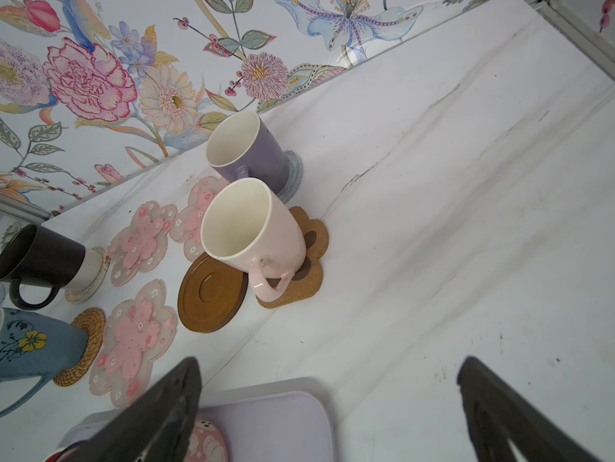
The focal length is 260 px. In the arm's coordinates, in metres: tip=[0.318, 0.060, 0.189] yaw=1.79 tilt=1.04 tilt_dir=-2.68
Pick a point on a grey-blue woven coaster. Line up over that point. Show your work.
Grey-blue woven coaster: pixel (292, 170)
Going straight down, the gripper lands at: (398, 379)
Gap right in the image ≈ -0.118 m
Gap up in the image ≈ 0.258 m
Image right, in the arm's axes = (cos(yaw), sin(yaw)) = (cos(1.79), sin(1.79)) = (-0.217, 0.976)
Image up, in the arm's axes = (-sin(yaw), cos(yaw)) = (-0.976, -0.217)
Move = gap right × image right + gap up × image up = -0.118 × (-0.217, 0.976) + 0.258 × (-0.976, -0.217) = (-0.226, -0.171) m
New position = tip + move = (0.318, 0.060) + (-0.226, -0.171) = (0.092, -0.111) m
Length of the move = √((-0.226)² + (-0.171)²) = 0.283 m
Already lined up (within 0.02 m)? 0.283 ≥ 0.02, so no
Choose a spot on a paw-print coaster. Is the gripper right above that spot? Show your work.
Paw-print coaster: pixel (310, 260)
Going straight down, the gripper lands at: (398, 379)
Gap right in the image ≈ -0.086 m
Gap up in the image ≈ 0.119 m
Image right, in the arm's axes = (cos(yaw), sin(yaw)) = (cos(1.79), sin(1.79)) = (-0.217, 0.976)
Image up, in the arm's axes = (-sin(yaw), cos(yaw)) = (-0.976, -0.217)
Move = gap right × image right + gap up × image up = -0.086 × (-0.217, 0.976) + 0.119 × (-0.976, -0.217) = (-0.097, -0.110) m
New position = tip + move = (0.318, 0.060) + (-0.097, -0.110) = (0.221, -0.050) m
Length of the move = √((-0.097)² + (-0.110)²) = 0.147 m
Lined up (within 0.02 m)? 0.147 ≥ 0.02, so no
